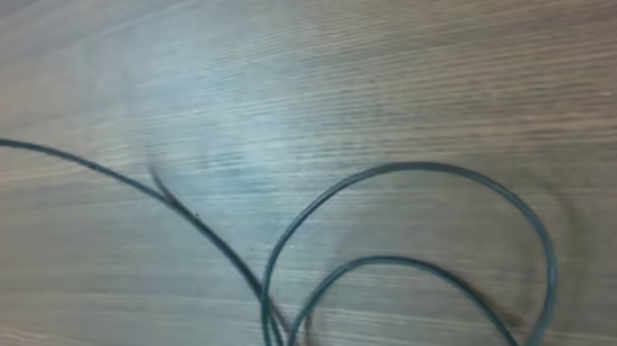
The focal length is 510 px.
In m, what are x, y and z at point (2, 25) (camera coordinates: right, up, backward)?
(-0.252, 0.121, -0.413)

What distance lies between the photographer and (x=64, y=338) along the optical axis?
0.374 m

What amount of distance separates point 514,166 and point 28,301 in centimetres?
37.1

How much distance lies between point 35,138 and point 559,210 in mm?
367

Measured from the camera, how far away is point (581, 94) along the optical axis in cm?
22.3

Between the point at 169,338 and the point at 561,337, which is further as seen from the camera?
the point at 169,338

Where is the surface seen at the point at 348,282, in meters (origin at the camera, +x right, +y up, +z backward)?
(0.021, -0.059, -0.270)

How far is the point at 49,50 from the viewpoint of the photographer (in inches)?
15.12

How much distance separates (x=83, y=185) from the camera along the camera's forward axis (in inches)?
14.38

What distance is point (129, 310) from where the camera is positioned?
0.344 m

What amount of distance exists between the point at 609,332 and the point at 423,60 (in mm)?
148

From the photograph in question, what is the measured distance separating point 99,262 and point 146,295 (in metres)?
0.049

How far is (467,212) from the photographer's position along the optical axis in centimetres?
24.3

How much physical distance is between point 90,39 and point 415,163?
25.3 cm

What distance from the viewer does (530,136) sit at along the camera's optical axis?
0.232m

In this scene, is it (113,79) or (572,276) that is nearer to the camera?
(572,276)

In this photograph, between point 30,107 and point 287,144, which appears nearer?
point 287,144

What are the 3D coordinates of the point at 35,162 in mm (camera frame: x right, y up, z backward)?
(-215, 9, -391)

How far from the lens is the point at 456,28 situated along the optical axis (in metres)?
0.248

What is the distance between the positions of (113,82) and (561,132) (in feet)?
0.920

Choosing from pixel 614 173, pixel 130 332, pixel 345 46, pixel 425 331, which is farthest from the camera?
pixel 130 332

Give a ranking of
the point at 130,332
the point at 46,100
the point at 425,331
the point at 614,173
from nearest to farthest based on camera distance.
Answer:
the point at 614,173 < the point at 425,331 < the point at 130,332 < the point at 46,100

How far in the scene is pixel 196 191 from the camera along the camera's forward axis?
0.317 metres
